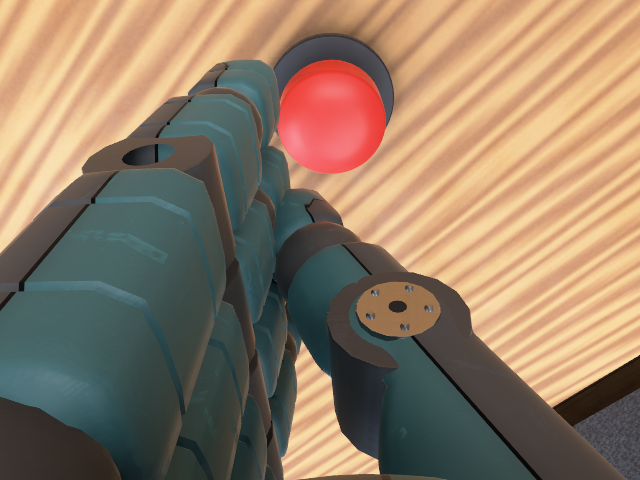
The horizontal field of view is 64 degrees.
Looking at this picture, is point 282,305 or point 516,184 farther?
point 516,184

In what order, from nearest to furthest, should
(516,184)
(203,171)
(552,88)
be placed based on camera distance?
(203,171) → (552,88) → (516,184)

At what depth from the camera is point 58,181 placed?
0.310 metres

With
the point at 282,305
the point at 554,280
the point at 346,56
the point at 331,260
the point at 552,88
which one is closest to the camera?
the point at 331,260

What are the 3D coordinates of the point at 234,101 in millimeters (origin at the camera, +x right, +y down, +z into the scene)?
(-20, -33, 122)

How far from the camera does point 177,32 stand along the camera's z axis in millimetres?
263

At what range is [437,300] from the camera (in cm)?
11.4

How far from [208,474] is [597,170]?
30.3 cm

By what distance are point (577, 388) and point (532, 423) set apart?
15.31 inches

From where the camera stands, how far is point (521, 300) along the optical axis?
0.367 metres

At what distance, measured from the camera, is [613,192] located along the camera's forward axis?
0.318 metres

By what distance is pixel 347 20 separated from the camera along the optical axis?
0.856 ft

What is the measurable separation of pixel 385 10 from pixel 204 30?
93 mm

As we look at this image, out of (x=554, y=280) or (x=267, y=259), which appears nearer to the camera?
(x=267, y=259)

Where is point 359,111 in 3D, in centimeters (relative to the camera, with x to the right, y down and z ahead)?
(1.8, -5.9, 23.5)

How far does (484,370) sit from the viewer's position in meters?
0.096

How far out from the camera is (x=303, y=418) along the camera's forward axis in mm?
439

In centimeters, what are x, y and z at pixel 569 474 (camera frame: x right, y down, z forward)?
(3.8, 3.5, 7.7)

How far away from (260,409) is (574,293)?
30.3cm

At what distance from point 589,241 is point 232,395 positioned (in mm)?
311

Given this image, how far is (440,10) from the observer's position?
0.848ft

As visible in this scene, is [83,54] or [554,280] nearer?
[83,54]

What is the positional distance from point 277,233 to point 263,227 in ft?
0.062
